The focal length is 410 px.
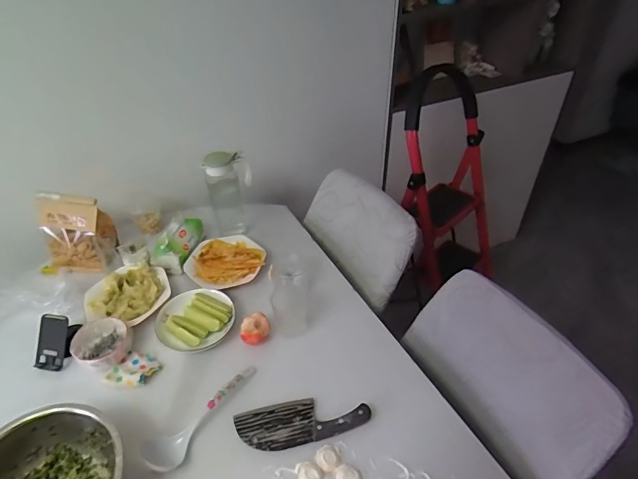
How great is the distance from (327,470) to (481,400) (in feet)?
1.13

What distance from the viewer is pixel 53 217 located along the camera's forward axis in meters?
1.05

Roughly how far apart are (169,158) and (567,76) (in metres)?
1.79

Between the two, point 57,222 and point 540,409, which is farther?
point 57,222

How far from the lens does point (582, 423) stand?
682mm

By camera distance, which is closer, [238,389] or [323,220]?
[238,389]

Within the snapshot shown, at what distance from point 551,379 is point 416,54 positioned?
1468 mm

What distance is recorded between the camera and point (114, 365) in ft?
2.80

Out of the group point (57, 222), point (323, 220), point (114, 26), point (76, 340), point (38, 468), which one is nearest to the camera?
point (38, 468)

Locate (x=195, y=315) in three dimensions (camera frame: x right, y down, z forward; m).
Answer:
(-0.290, 0.179, 0.951)

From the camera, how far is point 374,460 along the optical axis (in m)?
0.73

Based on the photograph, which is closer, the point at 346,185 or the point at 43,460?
the point at 43,460

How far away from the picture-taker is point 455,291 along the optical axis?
88.2cm

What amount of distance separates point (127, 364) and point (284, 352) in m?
0.34

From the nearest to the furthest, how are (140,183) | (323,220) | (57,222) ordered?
(57,222)
(323,220)
(140,183)

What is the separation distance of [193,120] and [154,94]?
0.572ft

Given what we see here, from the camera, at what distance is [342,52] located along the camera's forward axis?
149.7 centimetres

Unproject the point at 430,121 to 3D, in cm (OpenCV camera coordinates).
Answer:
(44.4, -47.4, 171.2)

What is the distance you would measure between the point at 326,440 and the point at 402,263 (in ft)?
1.51

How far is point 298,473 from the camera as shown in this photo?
70.6cm

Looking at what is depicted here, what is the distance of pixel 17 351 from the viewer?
0.90 meters

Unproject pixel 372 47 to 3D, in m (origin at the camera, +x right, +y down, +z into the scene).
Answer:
(0.183, -0.671, 1.474)

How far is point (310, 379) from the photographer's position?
88.0cm
